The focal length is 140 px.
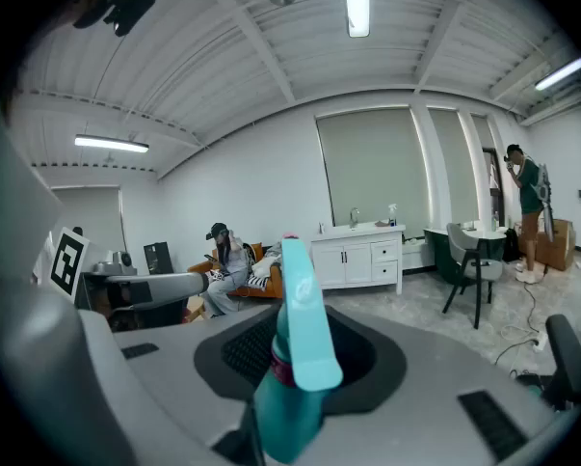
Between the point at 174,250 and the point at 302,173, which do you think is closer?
the point at 302,173

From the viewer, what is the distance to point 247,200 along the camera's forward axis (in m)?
2.332

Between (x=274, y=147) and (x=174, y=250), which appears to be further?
(x=174, y=250)

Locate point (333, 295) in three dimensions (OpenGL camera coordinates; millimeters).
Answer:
(536, -786, -1684)

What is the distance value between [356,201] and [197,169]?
3106mm

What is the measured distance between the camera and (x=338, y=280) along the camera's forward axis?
1.555 metres

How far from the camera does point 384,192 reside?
1.837 m

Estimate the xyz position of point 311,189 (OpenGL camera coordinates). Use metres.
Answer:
(0.297, 0.617, -1.999)

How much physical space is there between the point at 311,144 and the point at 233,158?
53.92 inches

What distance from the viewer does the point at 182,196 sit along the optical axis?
2.841 metres

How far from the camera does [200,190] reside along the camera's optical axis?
8.655 feet

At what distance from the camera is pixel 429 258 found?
155.2 cm

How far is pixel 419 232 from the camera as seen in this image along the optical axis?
5.737ft

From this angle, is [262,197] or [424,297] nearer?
[424,297]

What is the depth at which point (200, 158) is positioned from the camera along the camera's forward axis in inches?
100.87

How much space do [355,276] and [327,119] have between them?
2325 millimetres

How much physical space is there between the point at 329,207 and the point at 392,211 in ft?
2.739
